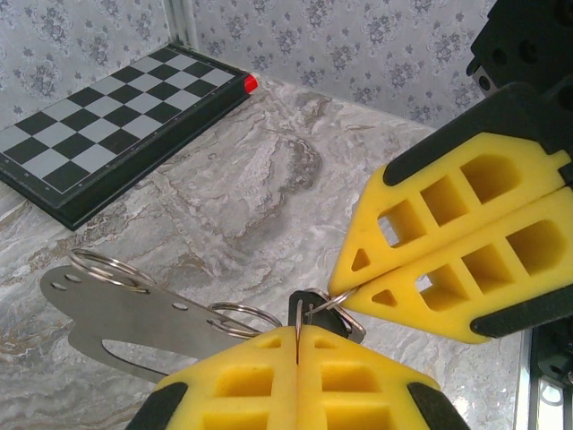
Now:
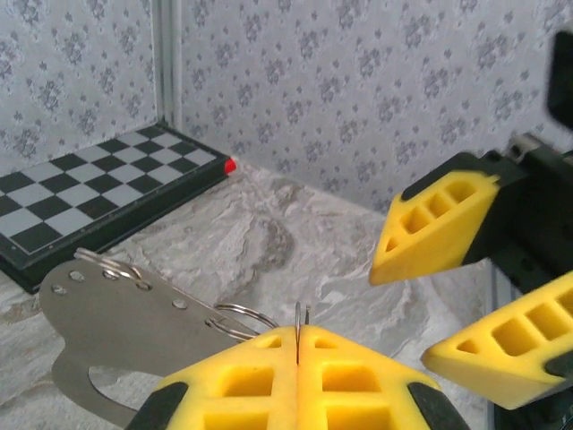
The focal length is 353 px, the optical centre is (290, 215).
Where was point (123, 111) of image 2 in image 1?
[133, 34]
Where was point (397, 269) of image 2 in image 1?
moved
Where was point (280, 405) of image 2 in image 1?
on the gripper
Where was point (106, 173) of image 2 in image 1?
[124, 104]
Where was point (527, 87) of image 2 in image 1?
out of view
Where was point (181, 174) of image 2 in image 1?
[199, 98]
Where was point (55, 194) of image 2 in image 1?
[78, 132]
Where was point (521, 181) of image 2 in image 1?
moved
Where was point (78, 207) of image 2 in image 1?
[100, 143]
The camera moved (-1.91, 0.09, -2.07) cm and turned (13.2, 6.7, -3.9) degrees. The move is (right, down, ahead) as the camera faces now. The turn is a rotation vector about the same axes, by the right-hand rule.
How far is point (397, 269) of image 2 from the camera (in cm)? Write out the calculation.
Same point in image 1: it moved, so can't triangulate
Depth ≈ 15.5 cm
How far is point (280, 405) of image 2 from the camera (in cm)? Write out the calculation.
Same point in image 1: it moves with the camera, so can't triangulate
Depth ≈ 5.8 cm
